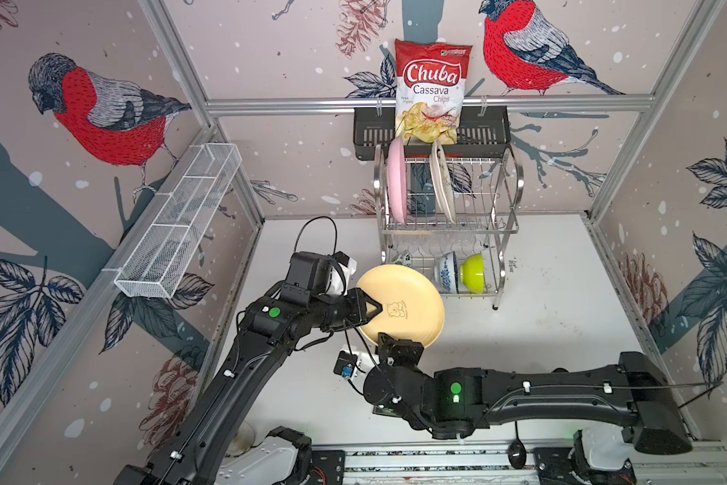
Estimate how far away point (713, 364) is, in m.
0.79
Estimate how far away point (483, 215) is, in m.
1.06
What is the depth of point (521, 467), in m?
0.75
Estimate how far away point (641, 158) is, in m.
1.03
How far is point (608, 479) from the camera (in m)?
0.64
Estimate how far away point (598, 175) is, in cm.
117.1
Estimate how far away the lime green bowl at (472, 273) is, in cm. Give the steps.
Edge pixels: (472, 254), (472, 292)
Physical size ≈ 10.2 cm
Size in pixels = 292 - 254 = 38 px
Focal length ≈ 350 px
Distance from the camera = focal length * physical size / size in pixels = 350 * 10.2 / 38 = 93.9 cm
